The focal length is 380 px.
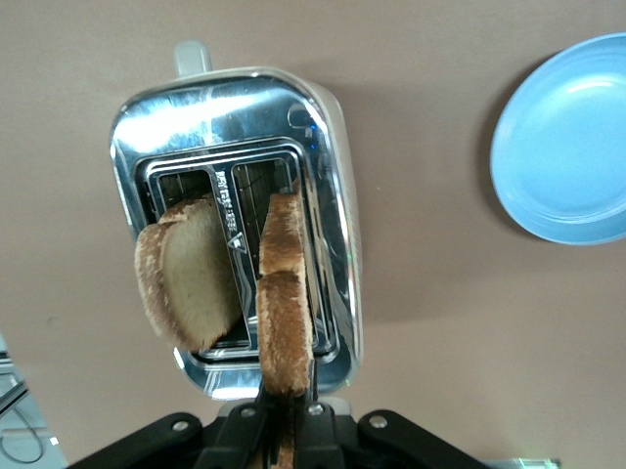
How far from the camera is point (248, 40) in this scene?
1.255 feet

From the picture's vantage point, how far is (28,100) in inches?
16.65

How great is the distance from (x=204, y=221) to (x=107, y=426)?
1.686ft

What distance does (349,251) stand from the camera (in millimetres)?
262

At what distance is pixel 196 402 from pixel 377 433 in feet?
1.72

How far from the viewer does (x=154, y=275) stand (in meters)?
0.22

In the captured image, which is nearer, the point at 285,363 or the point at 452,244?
the point at 285,363

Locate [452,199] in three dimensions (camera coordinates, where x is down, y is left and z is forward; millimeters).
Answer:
(-43, -150, 417)

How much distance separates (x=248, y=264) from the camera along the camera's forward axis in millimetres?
265

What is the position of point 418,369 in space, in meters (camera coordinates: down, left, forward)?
(0.173, -0.135, 0.498)

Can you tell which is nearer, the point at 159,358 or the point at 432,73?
the point at 432,73

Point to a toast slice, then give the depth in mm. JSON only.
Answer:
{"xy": [284, 312], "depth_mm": 141}

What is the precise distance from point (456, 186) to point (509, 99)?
9.9 centimetres

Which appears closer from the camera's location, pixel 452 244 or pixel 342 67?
pixel 342 67

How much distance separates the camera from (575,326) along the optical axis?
0.46 meters

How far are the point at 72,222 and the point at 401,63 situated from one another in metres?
0.43

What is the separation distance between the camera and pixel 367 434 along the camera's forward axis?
0.11m

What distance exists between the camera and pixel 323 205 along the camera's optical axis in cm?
24.7
